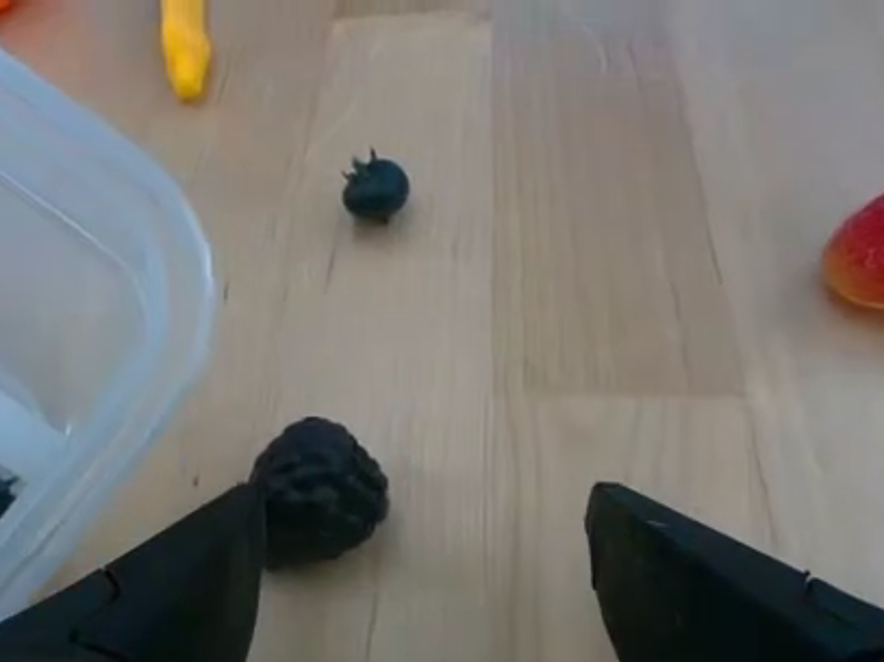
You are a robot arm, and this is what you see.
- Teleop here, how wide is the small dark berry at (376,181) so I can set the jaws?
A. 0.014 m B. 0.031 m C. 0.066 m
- A. 0.014 m
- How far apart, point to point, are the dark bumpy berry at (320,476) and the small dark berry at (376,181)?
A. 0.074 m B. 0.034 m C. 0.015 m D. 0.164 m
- A. 0.074 m
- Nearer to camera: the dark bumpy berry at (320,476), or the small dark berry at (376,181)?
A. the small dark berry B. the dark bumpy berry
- B. the dark bumpy berry
